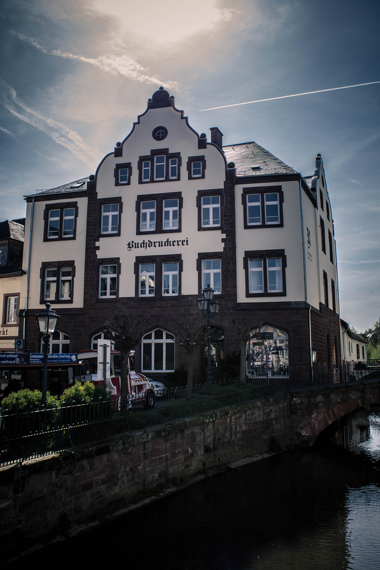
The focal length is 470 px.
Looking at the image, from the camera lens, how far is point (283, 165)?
28.3 metres

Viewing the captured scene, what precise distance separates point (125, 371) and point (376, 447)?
13278 mm

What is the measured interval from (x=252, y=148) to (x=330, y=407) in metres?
18.5

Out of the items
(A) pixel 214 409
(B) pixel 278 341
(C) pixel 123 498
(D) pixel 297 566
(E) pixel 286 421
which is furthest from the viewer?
(B) pixel 278 341

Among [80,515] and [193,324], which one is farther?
[193,324]

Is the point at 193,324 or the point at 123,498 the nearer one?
the point at 123,498

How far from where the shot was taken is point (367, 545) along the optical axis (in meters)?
10.5

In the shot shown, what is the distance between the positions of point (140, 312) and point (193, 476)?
1403 cm

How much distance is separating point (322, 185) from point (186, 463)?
2619 centimetres

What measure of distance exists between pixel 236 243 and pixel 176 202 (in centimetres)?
453

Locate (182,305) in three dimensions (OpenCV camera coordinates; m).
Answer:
(-0.44, 1.17, 27.14)

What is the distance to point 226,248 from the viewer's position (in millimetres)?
27078

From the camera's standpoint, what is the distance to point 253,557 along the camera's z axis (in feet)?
32.0

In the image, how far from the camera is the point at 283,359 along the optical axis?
1016 inches

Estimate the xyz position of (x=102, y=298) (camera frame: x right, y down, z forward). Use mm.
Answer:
(-5291, 815, 28531)

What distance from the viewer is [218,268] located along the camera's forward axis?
89.5ft

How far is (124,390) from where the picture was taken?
45.3 ft

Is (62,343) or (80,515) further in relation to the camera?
(62,343)

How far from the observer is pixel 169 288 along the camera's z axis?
27781mm

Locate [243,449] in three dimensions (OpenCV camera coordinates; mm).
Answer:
(1983, 6106, 17438)

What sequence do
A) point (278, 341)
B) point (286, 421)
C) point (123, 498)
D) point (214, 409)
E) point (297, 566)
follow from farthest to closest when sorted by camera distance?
1. point (278, 341)
2. point (286, 421)
3. point (214, 409)
4. point (123, 498)
5. point (297, 566)

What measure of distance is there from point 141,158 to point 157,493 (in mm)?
21440

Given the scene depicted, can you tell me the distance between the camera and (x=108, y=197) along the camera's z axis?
2939cm
